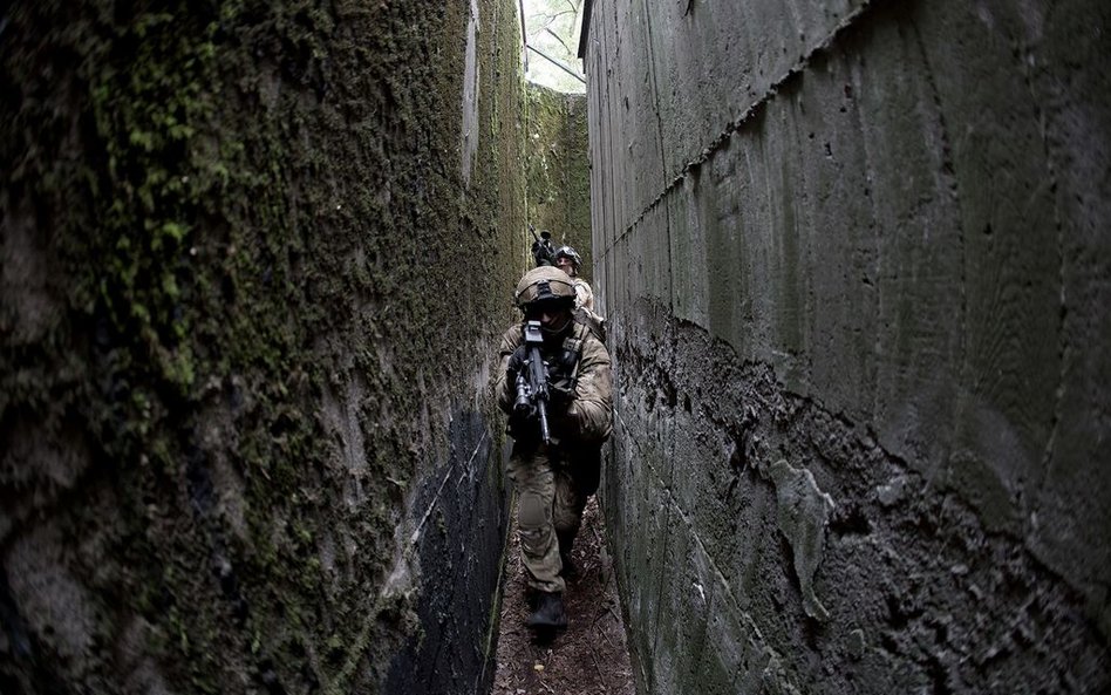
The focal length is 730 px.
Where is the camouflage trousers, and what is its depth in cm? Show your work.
Pixel: (550, 506)
Opposite edges: (543, 590), (554, 447)
Size in the image = √((554 - 543)² + (590 - 447)²) = 143 px
Physical size ≈ 68.7 cm
Distance = focal length · physical size / size in the image = 730 · 68.7 / 143 = 350.7 cm
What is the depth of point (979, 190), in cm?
110.7
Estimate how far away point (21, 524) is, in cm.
118.3
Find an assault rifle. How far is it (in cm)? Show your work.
Pixel: (533, 382)
Opposite edges: (531, 321), (545, 443)
Size in the image = √((545 - 531)² + (443 - 321)²) = 123 px
Physical size ≈ 52.7 cm
Distance = focal length · physical size / size in the image = 730 · 52.7 / 123 = 312.8 cm
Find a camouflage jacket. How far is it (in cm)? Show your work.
Pixel: (570, 376)
Opposite edges: (506, 331), (612, 422)
Size in the image = √((612 - 506)² + (422 - 331)²) = 140 px
Physical size ≈ 66.5 cm
Distance = focal length · physical size / size in the image = 730 · 66.5 / 140 = 346.8 cm
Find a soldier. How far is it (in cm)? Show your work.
Pixel: (568, 431)
Opposite edges: (551, 628), (558, 270)
Size in the image = √((558 - 551)² + (628 - 270)²) = 358 px
Physical size ≈ 171.6 cm
Distance = focal length · physical size / size in the image = 730 · 171.6 / 358 = 349.9 cm
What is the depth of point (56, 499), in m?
1.205
